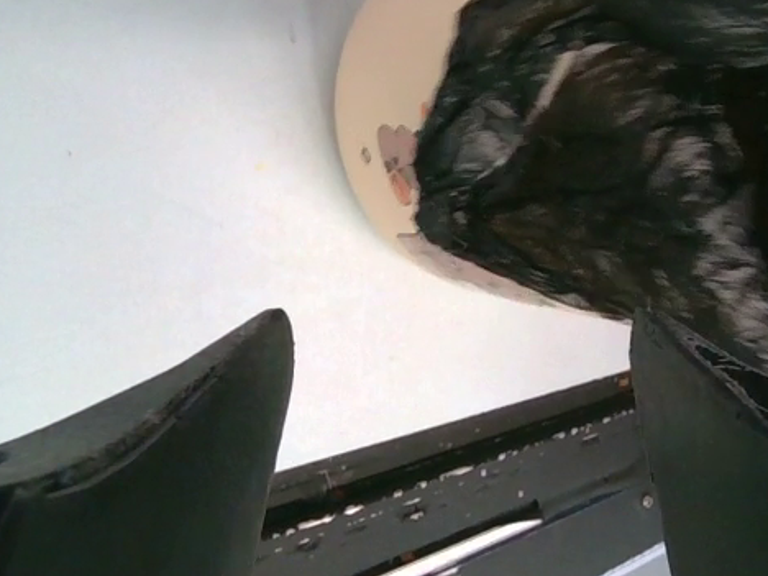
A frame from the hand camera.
Input: distance from camera to the trash bag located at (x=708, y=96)? Answer in inches.
Output: 7.4
Input: Is the robot's tool lined up with the trash bag, allowing 1 in of error? Return a boolean.
Output: false
